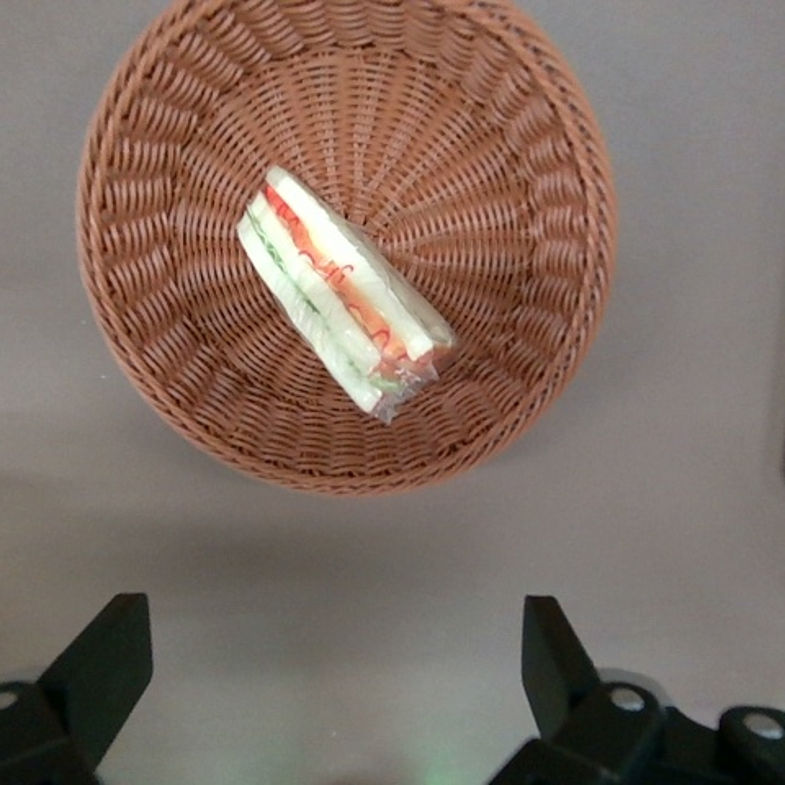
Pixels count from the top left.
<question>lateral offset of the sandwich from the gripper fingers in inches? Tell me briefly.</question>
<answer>About 0.4 in to the left, I think.</answer>
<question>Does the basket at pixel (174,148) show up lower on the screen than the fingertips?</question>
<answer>No.</answer>
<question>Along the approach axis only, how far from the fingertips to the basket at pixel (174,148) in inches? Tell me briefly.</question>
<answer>Still 9.0 in.</answer>
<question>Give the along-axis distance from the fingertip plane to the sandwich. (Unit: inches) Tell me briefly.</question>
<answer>Something like 6.4 in.</answer>
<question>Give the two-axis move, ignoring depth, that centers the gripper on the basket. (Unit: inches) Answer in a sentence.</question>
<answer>The offset is 4.3 in to the left and 6.4 in up.</answer>
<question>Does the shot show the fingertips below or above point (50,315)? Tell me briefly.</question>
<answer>In the shot, the fingertips are below point (50,315).</answer>
